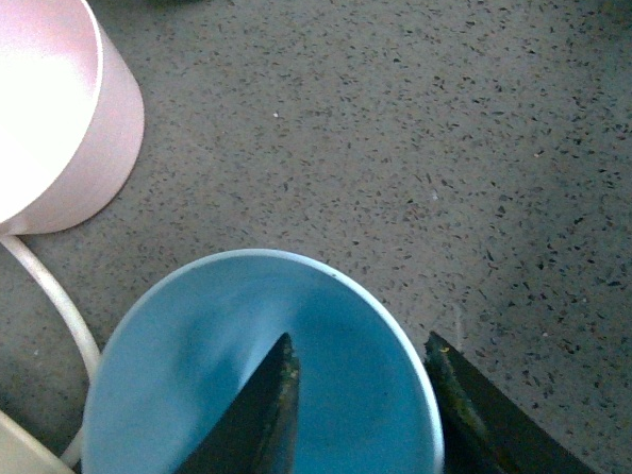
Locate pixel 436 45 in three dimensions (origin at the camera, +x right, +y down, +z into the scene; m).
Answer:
(0.052, -0.082, 0.184)

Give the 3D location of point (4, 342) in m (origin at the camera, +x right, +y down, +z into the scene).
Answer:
(-0.151, 0.051, 0.201)

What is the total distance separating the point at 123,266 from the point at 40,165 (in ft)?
0.248

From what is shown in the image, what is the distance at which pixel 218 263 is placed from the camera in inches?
3.72

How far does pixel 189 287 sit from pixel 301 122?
0.365ft

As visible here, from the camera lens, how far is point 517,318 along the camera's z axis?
0.155m

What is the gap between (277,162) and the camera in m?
0.189

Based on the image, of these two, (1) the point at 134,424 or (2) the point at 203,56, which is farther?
(2) the point at 203,56

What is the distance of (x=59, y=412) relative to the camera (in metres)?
0.188

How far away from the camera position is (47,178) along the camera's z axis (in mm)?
214

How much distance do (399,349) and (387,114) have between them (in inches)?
4.84

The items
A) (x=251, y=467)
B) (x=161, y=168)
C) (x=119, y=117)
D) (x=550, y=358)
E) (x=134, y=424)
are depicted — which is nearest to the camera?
(x=251, y=467)

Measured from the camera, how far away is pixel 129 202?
0.201m

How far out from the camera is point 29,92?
0.225 meters

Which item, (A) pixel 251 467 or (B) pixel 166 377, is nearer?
(A) pixel 251 467

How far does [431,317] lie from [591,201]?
0.073 meters

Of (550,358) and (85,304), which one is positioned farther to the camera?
(85,304)

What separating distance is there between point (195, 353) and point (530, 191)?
0.442ft

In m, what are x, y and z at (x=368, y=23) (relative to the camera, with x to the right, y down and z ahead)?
(0.024, -0.096, 0.193)

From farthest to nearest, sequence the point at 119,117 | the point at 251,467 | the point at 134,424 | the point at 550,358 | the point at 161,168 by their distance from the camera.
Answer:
the point at 161,168 > the point at 119,117 > the point at 550,358 > the point at 134,424 > the point at 251,467

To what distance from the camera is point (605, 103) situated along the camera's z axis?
164mm

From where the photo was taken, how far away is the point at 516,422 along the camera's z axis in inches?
2.69

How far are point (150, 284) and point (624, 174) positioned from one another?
0.196 meters
